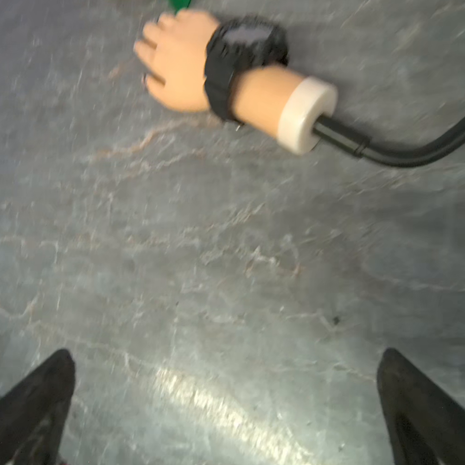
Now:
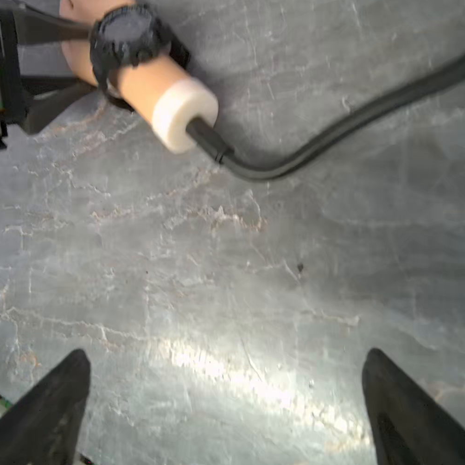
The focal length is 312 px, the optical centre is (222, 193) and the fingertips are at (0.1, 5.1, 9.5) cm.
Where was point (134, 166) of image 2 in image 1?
[175, 197]
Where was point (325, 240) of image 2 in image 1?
[364, 296]
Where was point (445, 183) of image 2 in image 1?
out of view
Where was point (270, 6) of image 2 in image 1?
[320, 63]
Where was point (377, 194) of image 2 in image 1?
[420, 256]
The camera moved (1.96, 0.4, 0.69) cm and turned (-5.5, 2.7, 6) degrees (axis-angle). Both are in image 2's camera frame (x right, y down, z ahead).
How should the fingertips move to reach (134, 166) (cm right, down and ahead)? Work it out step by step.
Same point in image 1: (175, 197)
Lens distortion: small
Corrected for the turn = (175, 197) rotated by (5.5, -2.7, -6) degrees = (159, 173)
Parallax in x = 159 - 134 = 25 px
Pixels from centre = 159 - 222 = -63 px
Depth = (focal length * move right - pixels from centre * move ahead) / parallax = (312 * 1.96 - (-63) * 0.69) / 25 = (611.52 - (-43.47)) / 25 = 654.99 / 25 = 26.2 cm
Right of the camera ~ -7.4 cm
Down from the camera ~ -2.1 cm
From the fingertips = (right, down, depth) - fingertips = (-7.4, -2.1, 26.2) - (0.1, 5.1, 9.5) = (-7.5, -7.2, 16.7) cm
Would the fingertips close on that exact spot? no
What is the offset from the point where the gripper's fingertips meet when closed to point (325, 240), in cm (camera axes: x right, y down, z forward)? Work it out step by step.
Same point in image 1: (364, 296)
Lens distortion: small
Corrected for the turn = (364, 296) rotated by (5.5, -2.7, -6) degrees = (351, 248)
Parallax in x = 351 - 325 = 26 px
Pixels from centre = 351 - 222 = 129 px
Depth = (focal length * move right - pixels from centre * move ahead) / parallax = (312 * 1.96 - 129 * 0.69) / 26 = (611.52 - 89.01) / 26 = 522.51 / 26 = 20.1 cm
Right of the camera = (x - centre x) * depth / focal length = (325 - 222) * 20.1 / 312 = 6.6 cm
Down from the camera = (y - centre y) * depth / focal length = (240 - 193) * 20.1 / 312 = 3.0 cm
From the fingertips = (right, down, depth) - fingertips = (6.6, 3.0, 20.1) - (0.1, 5.1, 9.5) = (6.5, -2.1, 10.6) cm
Would the fingertips close on that exact spot? no
